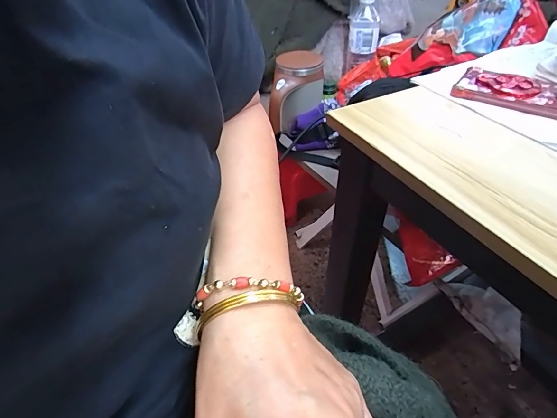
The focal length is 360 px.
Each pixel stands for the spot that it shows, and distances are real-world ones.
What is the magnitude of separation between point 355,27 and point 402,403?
722 millimetres

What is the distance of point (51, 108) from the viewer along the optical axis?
11.9 centimetres

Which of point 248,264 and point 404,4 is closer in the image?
point 248,264

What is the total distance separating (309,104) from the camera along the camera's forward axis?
67.9 centimetres

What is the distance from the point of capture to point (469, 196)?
0.979ft

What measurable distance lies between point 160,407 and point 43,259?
0.119m

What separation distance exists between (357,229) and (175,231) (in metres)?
0.340

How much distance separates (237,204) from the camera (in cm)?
24.1

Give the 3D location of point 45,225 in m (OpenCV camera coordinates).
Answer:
(-0.079, 0.006, 0.123)

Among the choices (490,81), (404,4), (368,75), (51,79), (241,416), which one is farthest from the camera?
(404,4)

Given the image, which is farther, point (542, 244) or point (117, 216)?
point (542, 244)

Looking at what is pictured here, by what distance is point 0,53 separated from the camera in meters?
0.110

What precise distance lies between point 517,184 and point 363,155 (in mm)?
143

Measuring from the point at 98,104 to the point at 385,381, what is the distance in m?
0.233

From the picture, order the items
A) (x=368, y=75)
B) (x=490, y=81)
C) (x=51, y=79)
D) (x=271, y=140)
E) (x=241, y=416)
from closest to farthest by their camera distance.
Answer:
(x=51, y=79) < (x=241, y=416) < (x=271, y=140) < (x=490, y=81) < (x=368, y=75)

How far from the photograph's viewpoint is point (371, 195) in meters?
0.419

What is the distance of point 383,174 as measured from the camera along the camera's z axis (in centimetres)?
36.9

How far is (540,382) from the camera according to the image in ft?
2.725

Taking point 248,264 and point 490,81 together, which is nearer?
point 248,264

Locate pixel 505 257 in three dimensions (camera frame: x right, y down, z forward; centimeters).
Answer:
(16.9, 3.6, 26.7)

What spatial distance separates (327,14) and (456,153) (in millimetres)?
544

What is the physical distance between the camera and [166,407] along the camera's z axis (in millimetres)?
200

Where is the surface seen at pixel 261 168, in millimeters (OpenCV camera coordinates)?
(-13, -32, 285)
